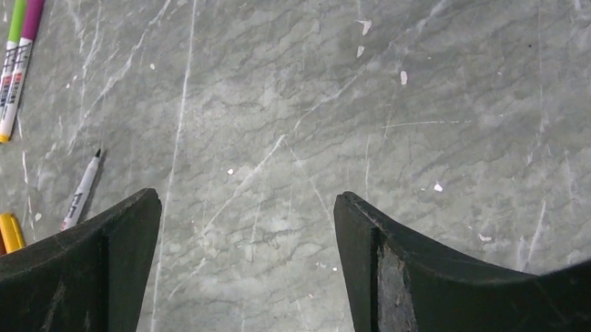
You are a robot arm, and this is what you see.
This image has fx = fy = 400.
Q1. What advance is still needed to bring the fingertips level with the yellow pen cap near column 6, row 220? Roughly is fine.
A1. roughly 4 inches

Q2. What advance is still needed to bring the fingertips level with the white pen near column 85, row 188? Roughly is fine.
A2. roughly 4 inches

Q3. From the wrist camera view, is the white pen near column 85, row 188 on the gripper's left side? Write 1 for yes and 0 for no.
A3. 1

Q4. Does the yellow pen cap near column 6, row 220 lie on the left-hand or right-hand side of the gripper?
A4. left

